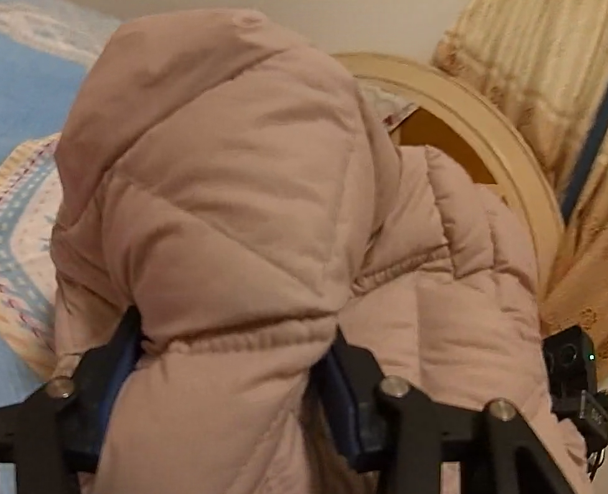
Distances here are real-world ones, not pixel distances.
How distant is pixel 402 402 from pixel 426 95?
5.367 feet

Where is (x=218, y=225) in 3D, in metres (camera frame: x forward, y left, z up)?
(0.079, 0.018, 0.005)

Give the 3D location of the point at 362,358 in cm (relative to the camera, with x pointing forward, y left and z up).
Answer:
(9.0, -1.5, -2.7)

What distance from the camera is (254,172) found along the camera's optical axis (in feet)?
0.269

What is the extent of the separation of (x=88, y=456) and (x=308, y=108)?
94 millimetres

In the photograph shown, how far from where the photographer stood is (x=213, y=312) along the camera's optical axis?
7.6 centimetres

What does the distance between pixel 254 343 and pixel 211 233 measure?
0.082ft

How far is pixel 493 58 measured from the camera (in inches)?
54.98

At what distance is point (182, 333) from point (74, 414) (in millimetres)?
30

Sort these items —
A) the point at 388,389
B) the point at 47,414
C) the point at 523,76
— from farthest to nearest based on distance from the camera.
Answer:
the point at 523,76 → the point at 388,389 → the point at 47,414

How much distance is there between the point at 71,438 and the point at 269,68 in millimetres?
98

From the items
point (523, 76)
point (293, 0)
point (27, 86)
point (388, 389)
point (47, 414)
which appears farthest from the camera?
point (293, 0)

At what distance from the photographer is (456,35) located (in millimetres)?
1429

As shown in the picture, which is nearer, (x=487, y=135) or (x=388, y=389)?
(x=388, y=389)

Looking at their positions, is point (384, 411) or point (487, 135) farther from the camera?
point (487, 135)

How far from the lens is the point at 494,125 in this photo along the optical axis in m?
1.420

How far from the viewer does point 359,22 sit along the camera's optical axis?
163.2 centimetres

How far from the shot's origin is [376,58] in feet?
5.094

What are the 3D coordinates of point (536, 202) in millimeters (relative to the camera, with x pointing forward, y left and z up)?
(1367, -982, 157)

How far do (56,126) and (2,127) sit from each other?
88mm

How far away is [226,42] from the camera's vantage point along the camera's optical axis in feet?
0.286

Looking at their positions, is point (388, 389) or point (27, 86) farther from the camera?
point (27, 86)

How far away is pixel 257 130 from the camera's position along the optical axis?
85 mm
